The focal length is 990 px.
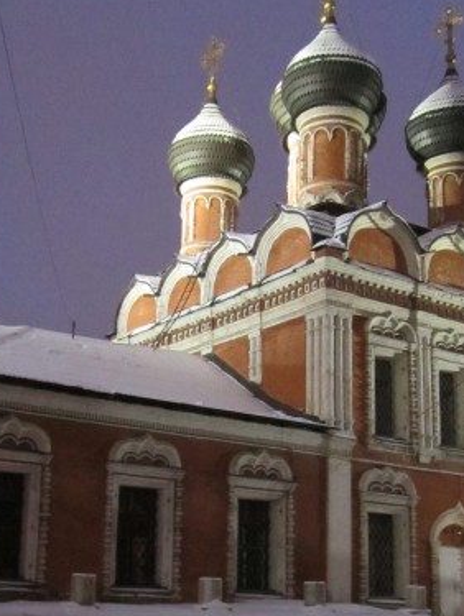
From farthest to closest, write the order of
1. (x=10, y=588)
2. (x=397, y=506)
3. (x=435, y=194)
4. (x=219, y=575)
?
(x=435, y=194) > (x=397, y=506) > (x=219, y=575) > (x=10, y=588)

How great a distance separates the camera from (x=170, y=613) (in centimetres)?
1494

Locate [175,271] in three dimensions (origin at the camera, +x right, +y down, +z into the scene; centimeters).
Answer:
(-146, -92, 2554)

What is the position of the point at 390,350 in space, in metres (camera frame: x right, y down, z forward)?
(3.41, 0.93, 21.39)

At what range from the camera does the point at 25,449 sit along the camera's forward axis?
1506cm

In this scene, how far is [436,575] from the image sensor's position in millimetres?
20523

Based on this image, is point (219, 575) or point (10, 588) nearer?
point (10, 588)

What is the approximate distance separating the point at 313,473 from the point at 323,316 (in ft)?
11.1

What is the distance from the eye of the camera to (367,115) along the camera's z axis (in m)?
25.5

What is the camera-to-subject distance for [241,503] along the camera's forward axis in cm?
1778

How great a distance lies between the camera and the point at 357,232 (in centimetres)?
2162

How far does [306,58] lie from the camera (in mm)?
25192

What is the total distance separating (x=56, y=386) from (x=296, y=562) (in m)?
5.91

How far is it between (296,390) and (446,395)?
4213 millimetres

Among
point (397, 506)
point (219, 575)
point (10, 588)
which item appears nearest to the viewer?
point (10, 588)

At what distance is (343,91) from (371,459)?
9717 millimetres

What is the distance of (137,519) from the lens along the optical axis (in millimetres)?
16358

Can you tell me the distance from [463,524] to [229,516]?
6.69m

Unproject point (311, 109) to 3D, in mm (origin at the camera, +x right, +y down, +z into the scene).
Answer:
(1981, -4938, 25250)

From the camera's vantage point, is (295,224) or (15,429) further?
(295,224)

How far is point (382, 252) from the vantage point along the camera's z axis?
865 inches

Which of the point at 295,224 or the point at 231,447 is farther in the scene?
the point at 295,224

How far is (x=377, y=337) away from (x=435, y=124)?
8.16 m
